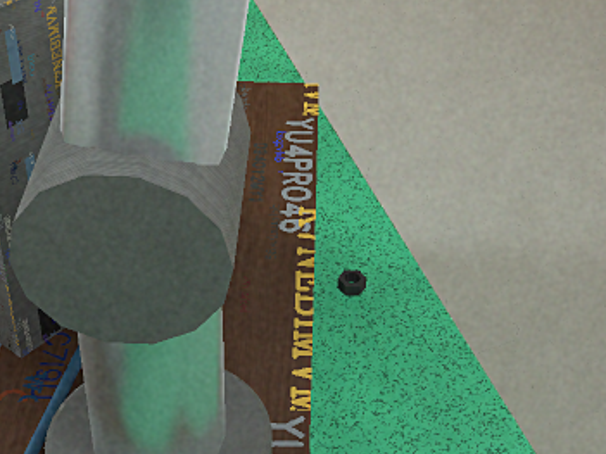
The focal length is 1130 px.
sensor-to-point at (x=214, y=75) distance (cm):
42.3
spatial distance the point at (x=214, y=75) to the pen at (x=42, y=427) (cm):
28.2
estimated 3D distance, the point at (x=37, y=316) to the point at (x=90, y=54) (cm):
29.0
